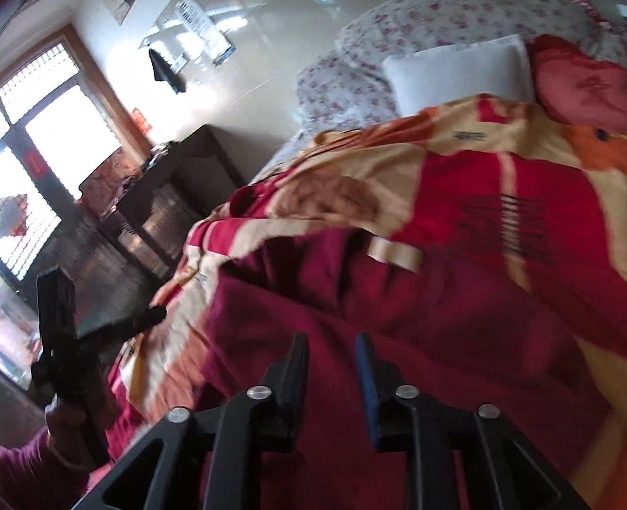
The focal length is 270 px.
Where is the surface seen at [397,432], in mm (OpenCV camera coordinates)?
(23, 49, 60)

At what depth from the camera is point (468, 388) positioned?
12.3cm

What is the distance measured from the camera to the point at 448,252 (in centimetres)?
18.6

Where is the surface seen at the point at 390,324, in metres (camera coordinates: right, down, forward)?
(0.059, 0.053, 0.197)

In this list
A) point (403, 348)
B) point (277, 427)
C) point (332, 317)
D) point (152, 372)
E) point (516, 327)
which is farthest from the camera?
point (152, 372)

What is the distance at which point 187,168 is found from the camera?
1.995 metres

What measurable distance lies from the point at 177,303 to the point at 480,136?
0.562 m

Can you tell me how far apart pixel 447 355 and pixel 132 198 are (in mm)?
1612

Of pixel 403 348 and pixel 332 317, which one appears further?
pixel 332 317

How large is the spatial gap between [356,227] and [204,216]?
258.2cm

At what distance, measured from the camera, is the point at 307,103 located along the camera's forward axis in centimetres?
85.1

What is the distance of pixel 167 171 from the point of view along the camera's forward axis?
144.1cm

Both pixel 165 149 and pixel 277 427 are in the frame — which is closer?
pixel 277 427

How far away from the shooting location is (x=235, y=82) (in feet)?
4.128

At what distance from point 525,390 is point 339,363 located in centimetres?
13.7

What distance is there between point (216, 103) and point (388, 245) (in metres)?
1.683

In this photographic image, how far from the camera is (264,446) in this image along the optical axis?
2.47 inches

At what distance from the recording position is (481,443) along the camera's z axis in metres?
0.048

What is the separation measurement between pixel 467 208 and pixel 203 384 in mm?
377

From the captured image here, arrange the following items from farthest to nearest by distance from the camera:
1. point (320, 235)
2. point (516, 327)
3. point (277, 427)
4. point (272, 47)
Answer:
1. point (272, 47)
2. point (320, 235)
3. point (516, 327)
4. point (277, 427)

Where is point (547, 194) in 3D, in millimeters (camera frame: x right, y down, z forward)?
(265, -75, 214)

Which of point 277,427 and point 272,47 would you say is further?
point 272,47

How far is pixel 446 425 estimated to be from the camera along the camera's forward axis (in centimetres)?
5.8
